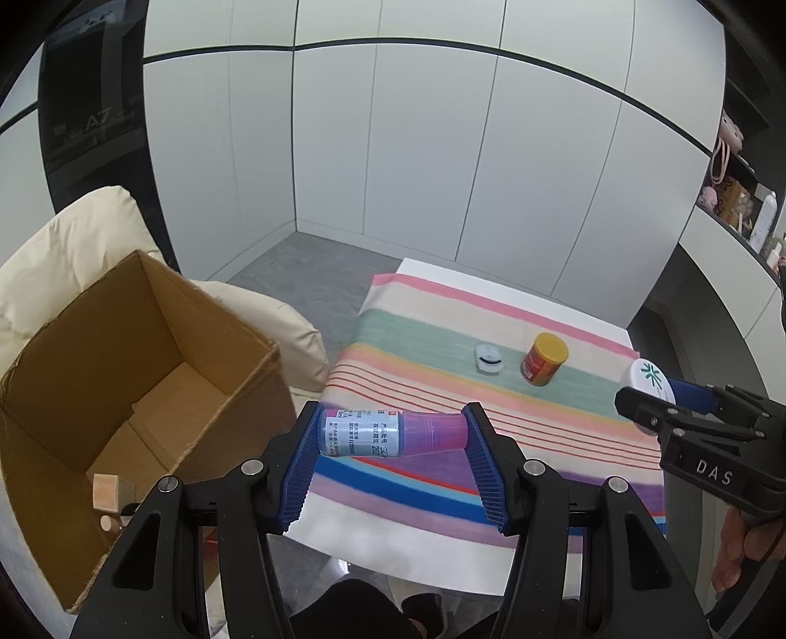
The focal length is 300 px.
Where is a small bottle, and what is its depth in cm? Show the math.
Location: (386, 431)
Opposite edges: (393, 409), (393, 457)
Size in pixels = 457 - 409 = 48 px
Actual size ≈ 1.8 cm
Depth = focal length × actual size / size in pixels = 300 × 1.8 / 48 = 11.2 cm
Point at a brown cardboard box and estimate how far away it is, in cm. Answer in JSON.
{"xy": [146, 382], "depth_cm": 35.0}
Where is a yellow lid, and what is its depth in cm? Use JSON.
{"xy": [552, 349], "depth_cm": 39.0}
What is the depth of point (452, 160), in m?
1.031
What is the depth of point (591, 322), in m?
0.542
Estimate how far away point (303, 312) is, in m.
1.151
